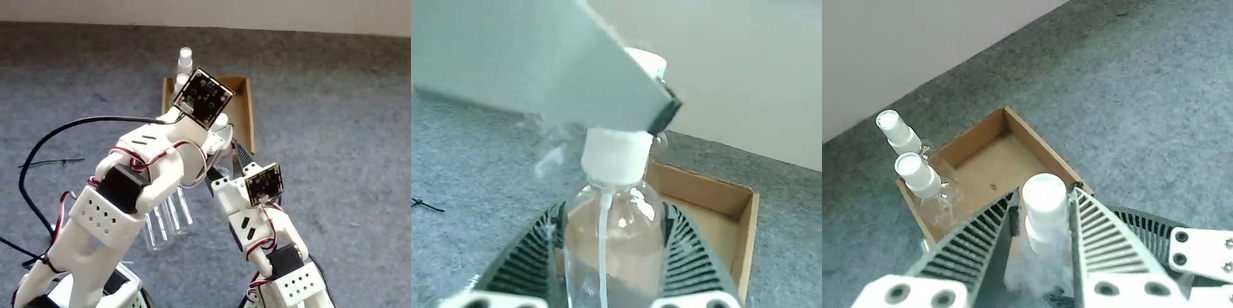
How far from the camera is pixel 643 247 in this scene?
0.10 meters

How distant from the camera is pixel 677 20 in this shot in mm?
408

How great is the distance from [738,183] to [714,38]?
7.80 inches

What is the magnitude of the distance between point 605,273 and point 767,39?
0.38 m

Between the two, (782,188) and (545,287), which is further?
(782,188)

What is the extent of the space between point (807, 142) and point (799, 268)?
202 millimetres

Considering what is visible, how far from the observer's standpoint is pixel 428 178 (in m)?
0.35

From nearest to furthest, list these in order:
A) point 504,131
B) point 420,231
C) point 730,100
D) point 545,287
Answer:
point 545,287 < point 420,231 < point 730,100 < point 504,131

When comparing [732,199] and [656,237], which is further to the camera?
[732,199]

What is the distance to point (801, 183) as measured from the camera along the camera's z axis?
0.38 metres

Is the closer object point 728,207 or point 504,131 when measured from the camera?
point 728,207

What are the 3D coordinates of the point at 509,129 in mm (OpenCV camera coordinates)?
(-181, -39, 458)

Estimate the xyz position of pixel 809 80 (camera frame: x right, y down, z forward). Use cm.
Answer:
(23.5, -9.4, 36.6)

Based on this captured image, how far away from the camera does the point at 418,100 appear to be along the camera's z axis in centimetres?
53.5

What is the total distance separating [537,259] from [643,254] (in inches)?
1.41

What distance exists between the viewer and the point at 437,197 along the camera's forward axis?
31.9 centimetres

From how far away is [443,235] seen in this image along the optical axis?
27.6 cm

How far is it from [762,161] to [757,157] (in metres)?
0.01

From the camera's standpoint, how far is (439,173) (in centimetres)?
35.5

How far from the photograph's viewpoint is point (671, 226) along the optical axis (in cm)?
10.3

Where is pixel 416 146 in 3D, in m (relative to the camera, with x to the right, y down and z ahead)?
(-0.287, -0.011, 0.403)

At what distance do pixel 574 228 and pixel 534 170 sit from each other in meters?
0.29

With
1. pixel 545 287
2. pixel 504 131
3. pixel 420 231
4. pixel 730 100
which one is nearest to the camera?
pixel 545 287
